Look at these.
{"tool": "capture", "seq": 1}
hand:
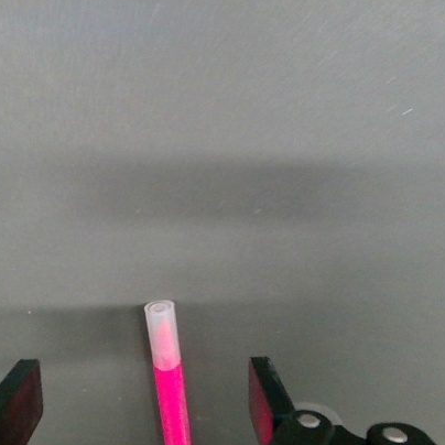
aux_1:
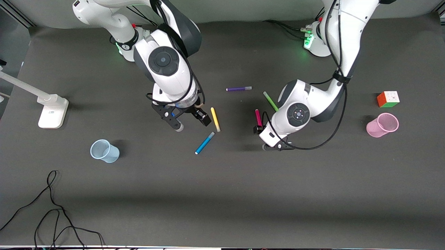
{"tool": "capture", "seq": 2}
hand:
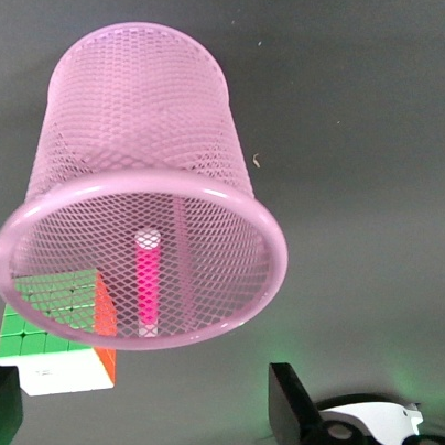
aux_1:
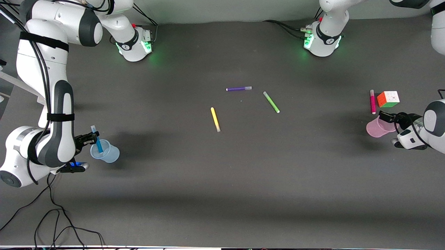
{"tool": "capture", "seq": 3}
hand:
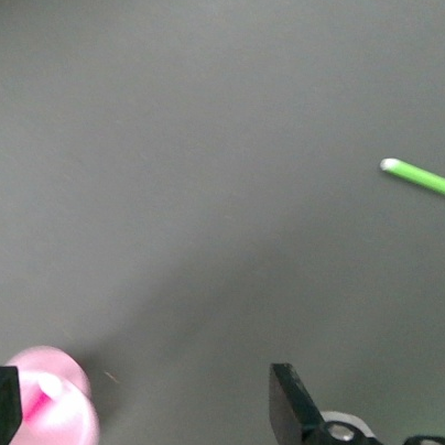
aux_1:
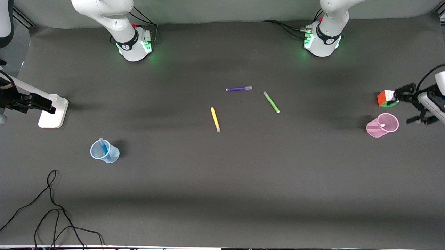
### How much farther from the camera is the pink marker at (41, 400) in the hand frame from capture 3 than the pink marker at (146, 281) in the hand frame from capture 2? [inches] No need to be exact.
9 in

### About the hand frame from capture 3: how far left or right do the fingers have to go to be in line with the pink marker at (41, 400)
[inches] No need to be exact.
Left by 5 in

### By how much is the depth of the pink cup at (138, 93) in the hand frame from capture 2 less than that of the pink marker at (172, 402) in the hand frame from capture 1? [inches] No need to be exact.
4 in

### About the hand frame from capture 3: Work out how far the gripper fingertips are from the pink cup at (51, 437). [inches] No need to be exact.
12 in

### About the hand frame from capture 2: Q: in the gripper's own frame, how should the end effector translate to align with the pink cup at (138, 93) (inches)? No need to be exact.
Left by 0 in, up by 4 in

